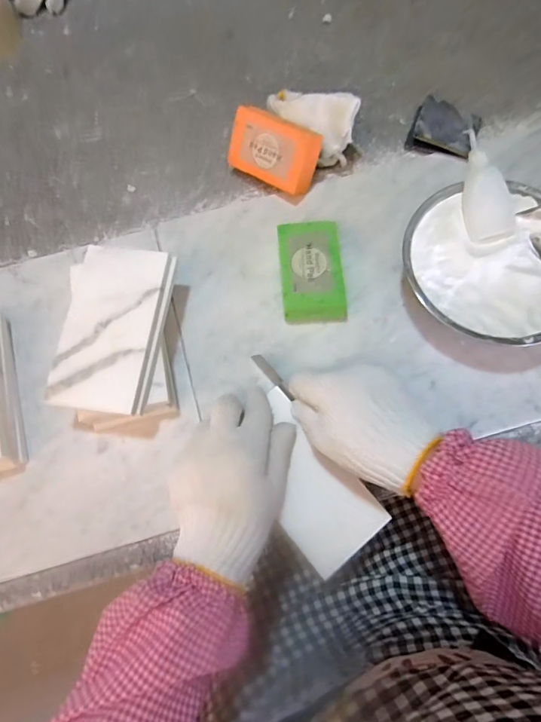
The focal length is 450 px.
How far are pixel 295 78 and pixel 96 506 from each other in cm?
54.3

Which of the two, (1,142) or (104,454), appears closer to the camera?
(104,454)

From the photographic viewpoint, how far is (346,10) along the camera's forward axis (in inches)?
24.01

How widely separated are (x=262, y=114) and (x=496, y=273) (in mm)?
282

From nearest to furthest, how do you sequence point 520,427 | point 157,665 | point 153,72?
1. point 157,665
2. point 520,427
3. point 153,72

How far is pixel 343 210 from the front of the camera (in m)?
0.486

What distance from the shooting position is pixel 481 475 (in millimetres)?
280

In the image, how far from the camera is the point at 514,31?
58.8 cm

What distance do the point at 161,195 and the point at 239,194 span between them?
8.9 cm

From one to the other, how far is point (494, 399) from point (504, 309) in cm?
8.2

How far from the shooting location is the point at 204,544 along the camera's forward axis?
1.077ft

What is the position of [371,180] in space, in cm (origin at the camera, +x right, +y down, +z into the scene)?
(11.2, -20.1, 50.5)

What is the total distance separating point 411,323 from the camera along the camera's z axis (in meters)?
0.439

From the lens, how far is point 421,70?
0.570 metres

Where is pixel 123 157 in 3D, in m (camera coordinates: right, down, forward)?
(-0.174, -0.241, 0.536)

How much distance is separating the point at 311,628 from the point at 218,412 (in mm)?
222

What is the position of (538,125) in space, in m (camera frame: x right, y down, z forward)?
(0.309, -0.272, 0.524)

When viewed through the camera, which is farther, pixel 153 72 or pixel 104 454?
pixel 153 72

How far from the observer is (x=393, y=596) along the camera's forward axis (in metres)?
0.412

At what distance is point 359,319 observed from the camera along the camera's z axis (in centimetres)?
44.4

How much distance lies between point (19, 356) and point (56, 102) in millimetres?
339

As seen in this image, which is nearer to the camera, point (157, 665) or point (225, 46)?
point (157, 665)

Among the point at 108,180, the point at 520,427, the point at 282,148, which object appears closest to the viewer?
the point at 520,427
